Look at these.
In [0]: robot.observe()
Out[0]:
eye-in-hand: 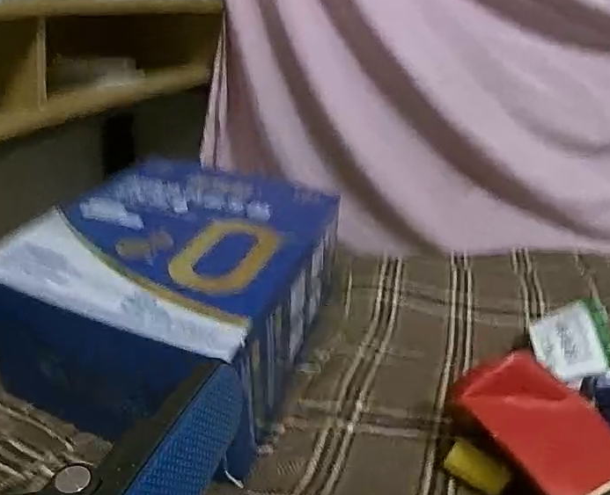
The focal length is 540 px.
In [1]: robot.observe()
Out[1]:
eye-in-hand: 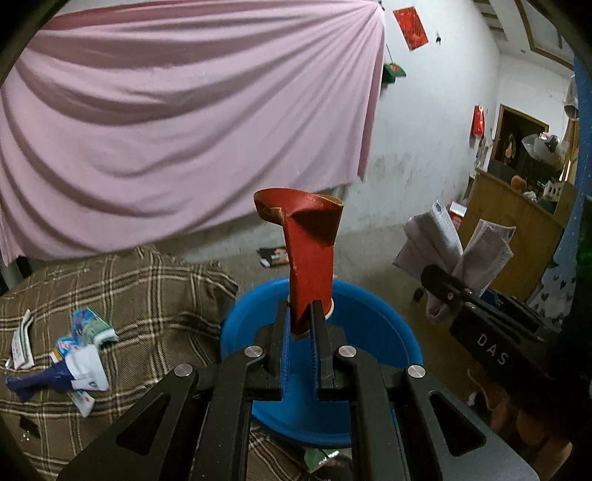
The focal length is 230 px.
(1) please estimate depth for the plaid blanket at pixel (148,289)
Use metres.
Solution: 0.202
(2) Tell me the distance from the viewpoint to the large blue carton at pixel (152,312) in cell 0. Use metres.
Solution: 0.214
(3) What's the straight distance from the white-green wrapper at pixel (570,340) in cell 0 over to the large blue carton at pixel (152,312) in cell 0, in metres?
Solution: 0.235
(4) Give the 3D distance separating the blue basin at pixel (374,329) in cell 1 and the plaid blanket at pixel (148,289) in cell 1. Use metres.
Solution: 0.329
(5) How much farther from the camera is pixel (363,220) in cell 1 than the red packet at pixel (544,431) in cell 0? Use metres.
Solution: 1.321
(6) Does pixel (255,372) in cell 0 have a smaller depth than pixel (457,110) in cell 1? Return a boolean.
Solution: true
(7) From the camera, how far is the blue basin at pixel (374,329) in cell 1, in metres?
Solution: 0.341
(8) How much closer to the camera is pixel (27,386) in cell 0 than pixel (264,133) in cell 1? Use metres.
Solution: 0.563
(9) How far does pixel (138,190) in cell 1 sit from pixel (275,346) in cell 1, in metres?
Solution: 0.822
